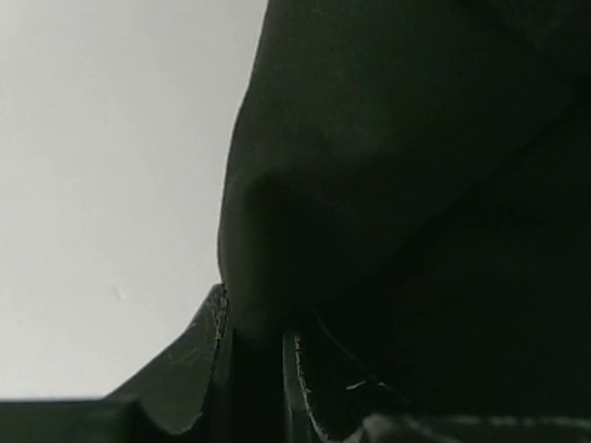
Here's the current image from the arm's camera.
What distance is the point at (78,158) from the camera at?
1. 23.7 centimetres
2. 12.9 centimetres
1
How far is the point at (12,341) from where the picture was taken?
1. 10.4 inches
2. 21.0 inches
1
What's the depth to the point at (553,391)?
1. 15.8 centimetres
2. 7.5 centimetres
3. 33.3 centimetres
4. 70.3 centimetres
1
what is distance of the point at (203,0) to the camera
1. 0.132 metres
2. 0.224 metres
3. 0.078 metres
2
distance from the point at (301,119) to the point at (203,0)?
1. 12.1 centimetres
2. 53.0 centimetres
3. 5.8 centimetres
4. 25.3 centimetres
1
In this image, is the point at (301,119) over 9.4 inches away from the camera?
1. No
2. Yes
1
